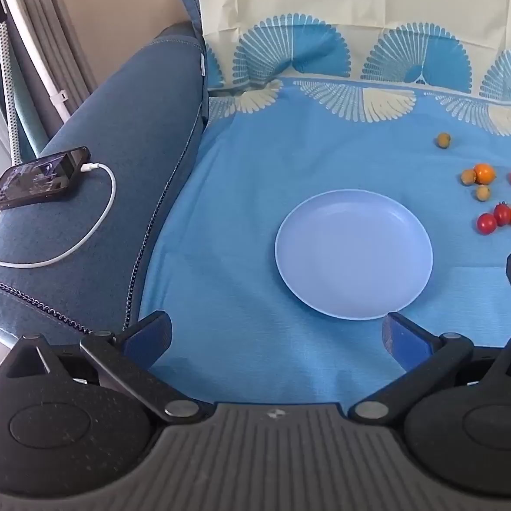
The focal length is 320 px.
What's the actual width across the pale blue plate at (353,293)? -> 0.199 m
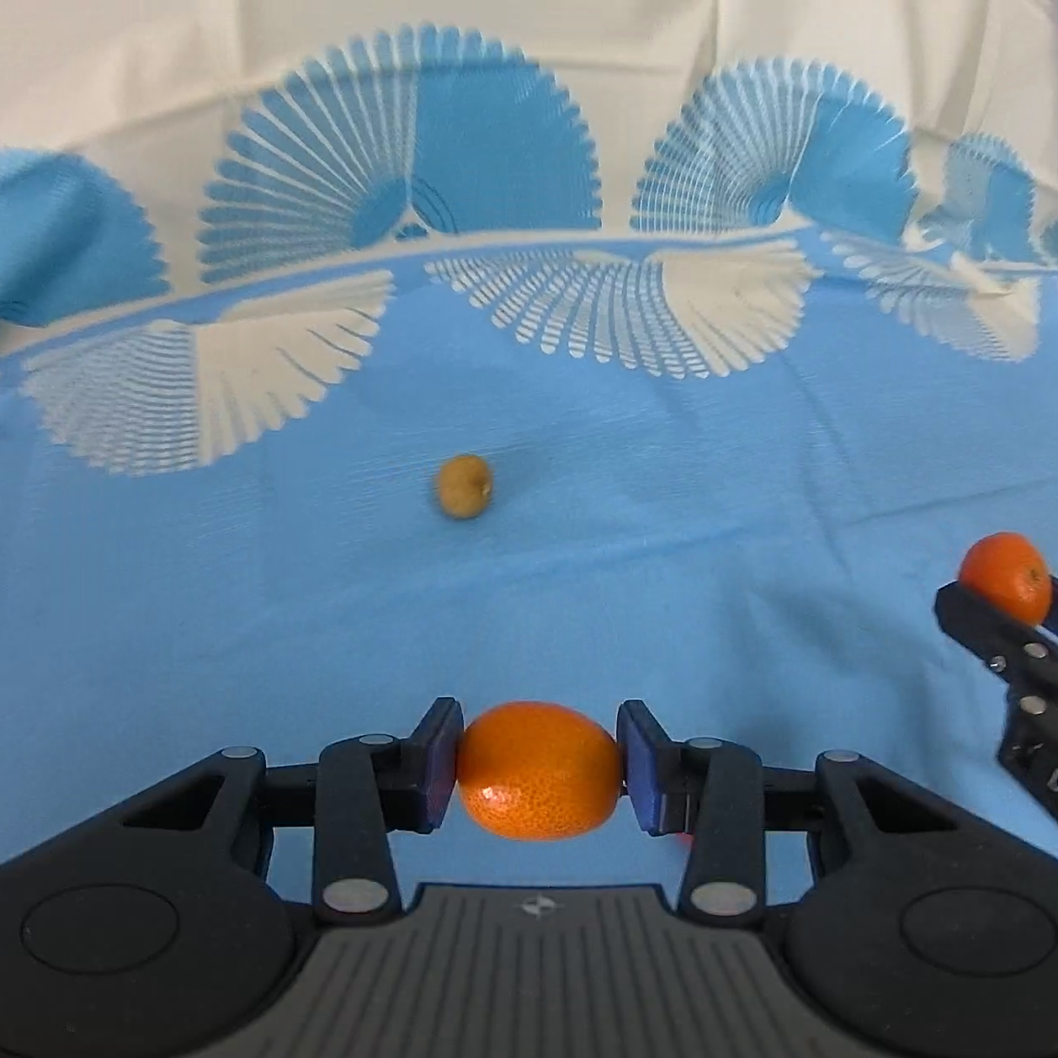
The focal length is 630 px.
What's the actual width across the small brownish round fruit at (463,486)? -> 0.026 m
